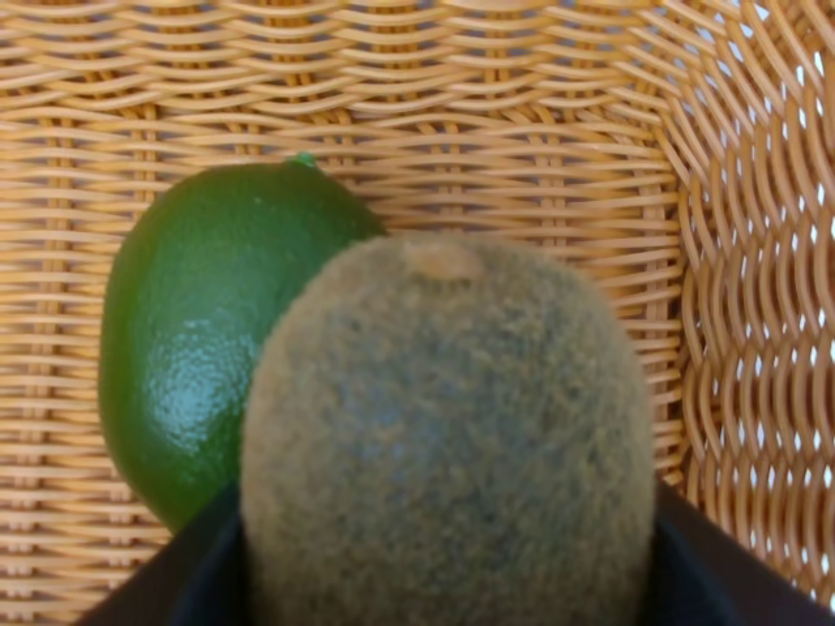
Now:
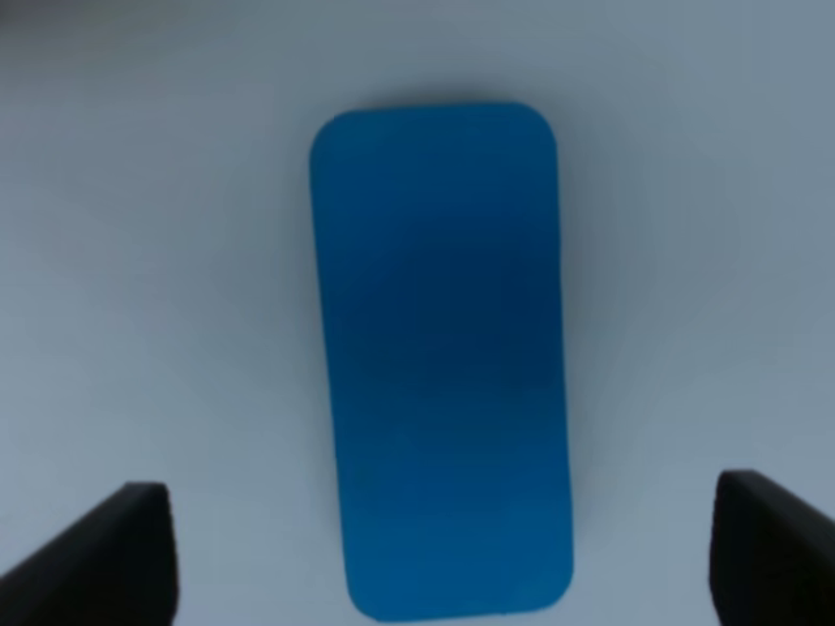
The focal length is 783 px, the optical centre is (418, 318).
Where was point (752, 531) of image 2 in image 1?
on the gripper
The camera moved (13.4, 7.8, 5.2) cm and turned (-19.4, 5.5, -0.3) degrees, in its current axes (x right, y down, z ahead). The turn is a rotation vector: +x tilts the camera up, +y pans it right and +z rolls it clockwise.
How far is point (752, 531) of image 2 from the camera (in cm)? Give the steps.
In image 1: it moves with the camera, so can't triangulate
Estimated depth ≈ 11.0 cm
